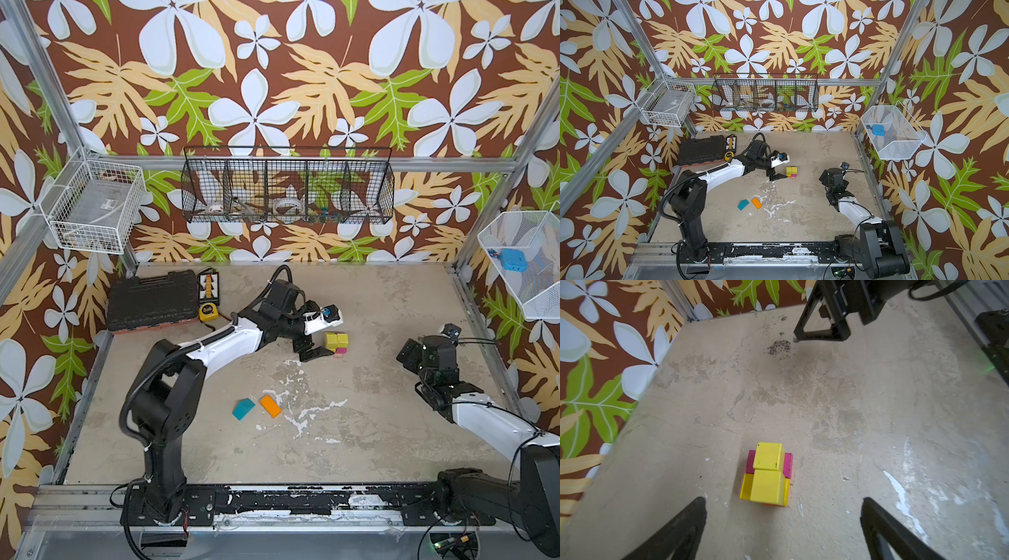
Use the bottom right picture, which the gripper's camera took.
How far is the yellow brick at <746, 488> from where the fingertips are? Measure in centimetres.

11.5

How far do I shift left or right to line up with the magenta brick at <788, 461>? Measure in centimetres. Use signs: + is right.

0.8

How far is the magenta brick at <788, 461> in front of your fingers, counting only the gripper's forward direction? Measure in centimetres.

9.5

